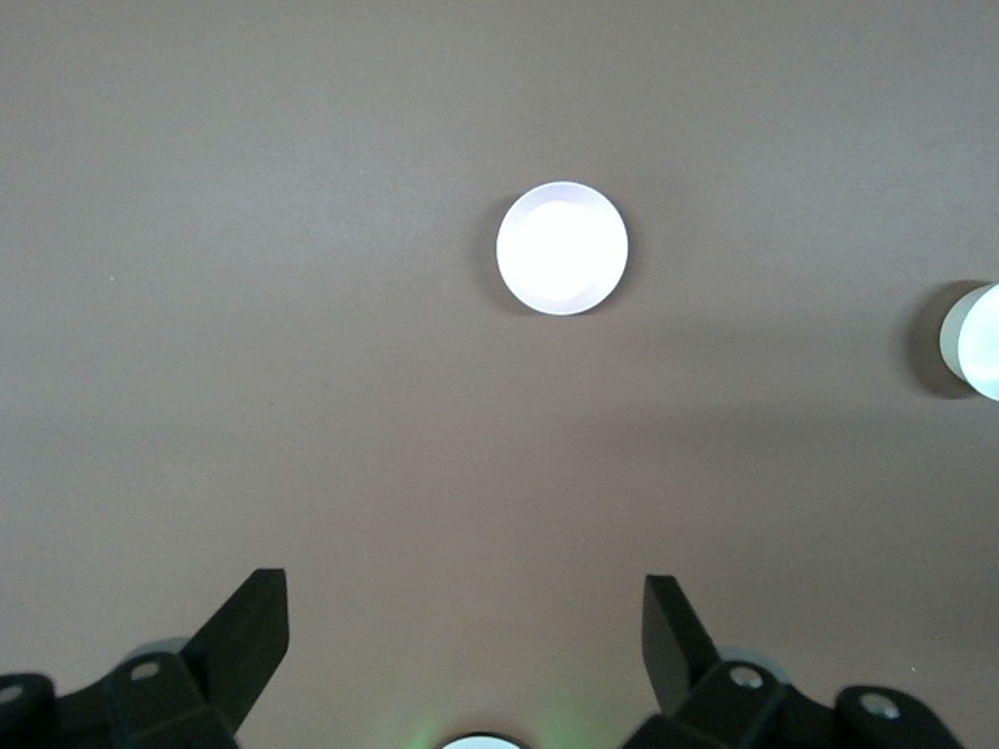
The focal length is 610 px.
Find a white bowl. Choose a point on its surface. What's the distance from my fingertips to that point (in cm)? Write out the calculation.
Where the fingertips would meet: pixel (466, 609), depth ≈ 16.4 cm
White bowl: pixel (976, 340), depth ≈ 55.1 cm
Forward = object depth − fingertip depth = 55.1 − 16.4 = 38.7 cm
Right of the fingertips ≈ 44.4 cm
Down from the fingertips ≈ -9.9 cm
Straight-line distance = √(forward² + right² + down²) = √(38.7² + 44.4² + (-9.9)²) = 59.7 cm
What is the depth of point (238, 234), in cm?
60.9
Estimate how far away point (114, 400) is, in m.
0.645
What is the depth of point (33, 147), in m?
0.603
